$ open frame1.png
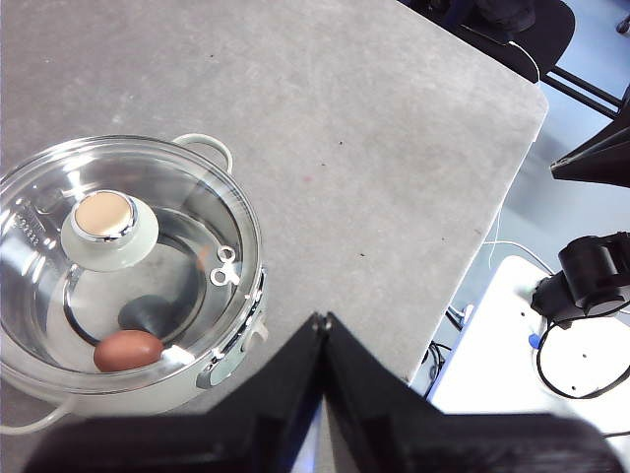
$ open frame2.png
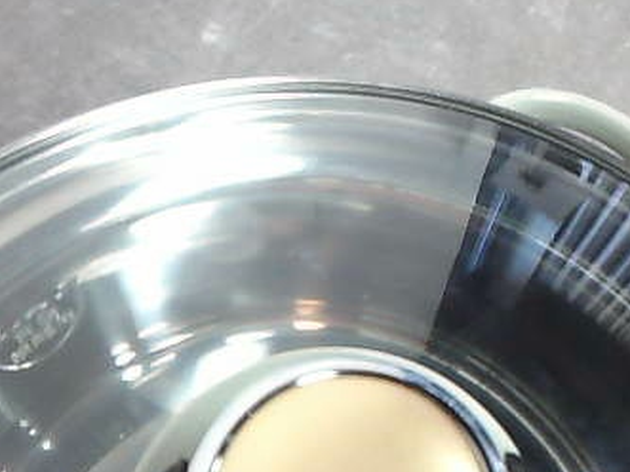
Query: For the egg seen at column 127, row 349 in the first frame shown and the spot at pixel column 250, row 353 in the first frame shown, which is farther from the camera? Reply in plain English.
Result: My answer is the spot at pixel column 250, row 353 in the first frame shown.
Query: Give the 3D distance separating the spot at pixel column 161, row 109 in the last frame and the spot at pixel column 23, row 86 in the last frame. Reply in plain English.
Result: ~7.6 inches
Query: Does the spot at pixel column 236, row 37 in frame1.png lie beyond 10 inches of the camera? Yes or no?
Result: yes
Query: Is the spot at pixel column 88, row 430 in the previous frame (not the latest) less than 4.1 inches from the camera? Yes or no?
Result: yes
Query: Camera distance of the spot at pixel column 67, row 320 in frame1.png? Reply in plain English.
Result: About 18.0 inches from the camera.
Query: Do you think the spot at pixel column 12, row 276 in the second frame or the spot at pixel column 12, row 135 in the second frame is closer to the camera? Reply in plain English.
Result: the spot at pixel column 12, row 276 in the second frame
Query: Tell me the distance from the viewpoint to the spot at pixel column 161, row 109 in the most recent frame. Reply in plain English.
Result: Depth: 8.6 inches.
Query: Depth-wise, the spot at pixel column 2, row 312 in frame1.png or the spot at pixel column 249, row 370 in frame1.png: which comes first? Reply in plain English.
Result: That's the spot at pixel column 2, row 312 in frame1.png.
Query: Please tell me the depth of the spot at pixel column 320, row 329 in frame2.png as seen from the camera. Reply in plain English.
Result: The depth is 9.6 inches.
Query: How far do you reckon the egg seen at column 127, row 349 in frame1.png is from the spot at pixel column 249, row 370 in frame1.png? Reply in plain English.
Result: It's about 5.4 inches.
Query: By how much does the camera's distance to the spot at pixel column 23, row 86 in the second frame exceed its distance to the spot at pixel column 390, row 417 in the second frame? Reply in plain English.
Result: Around 10.9 inches deeper.
